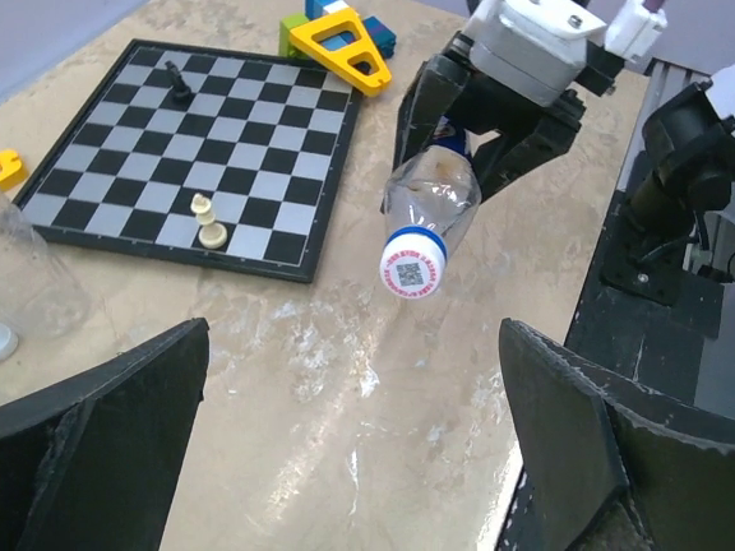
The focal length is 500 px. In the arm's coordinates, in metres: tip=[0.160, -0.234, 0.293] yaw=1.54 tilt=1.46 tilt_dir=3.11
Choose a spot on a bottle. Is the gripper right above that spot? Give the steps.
Bottle: pixel (431, 199)
Spot straight below the gripper: (360, 494)
Offset right in the picture ≈ 0.037 m
Offset up in the picture ≈ 0.103 m
Picture right, in the arm's axes = (cos(yaw), sin(yaw)) = (cos(1.54), sin(1.54)) = (0.031, 1.000)
Picture up, in the arm's axes = (-sin(yaw), cos(yaw)) = (-1.000, 0.031)
Move = offset right × picture right + offset up × picture up = 0.037 × (0.031, 1.000) + 0.103 × (-1.000, 0.031) = (-0.102, 0.040) m
New position = tip + move = (0.160, -0.234) + (-0.102, 0.040) = (0.058, -0.194) m
Distance to move = √((-0.102)² + 0.040²) = 0.110 m
Lined up (within 0.02 m)? 0.110 ≥ 0.02, so no
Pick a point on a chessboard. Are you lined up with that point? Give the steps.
Chessboard: pixel (259, 142)
Spot straight below the gripper: (360, 494)
Offset right in the picture ≈ -0.118 m
Offset up in the picture ≈ 0.349 m
Picture right, in the arm's axes = (cos(yaw), sin(yaw)) = (cos(1.54), sin(1.54)) = (0.031, 1.000)
Picture up, in the arm's axes = (-sin(yaw), cos(yaw)) = (-1.000, 0.031)
Move = offset right × picture right + offset up × picture up = -0.118 × (0.031, 1.000) + 0.349 × (-1.000, 0.031) = (-0.353, -0.107) m
New position = tip + move = (0.160, -0.234) + (-0.353, -0.107) = (-0.193, -0.341) m
Distance to move = √((-0.353)² + (-0.107)²) = 0.369 m
Lined up (within 0.02 m)? 0.369 ≥ 0.02, so no
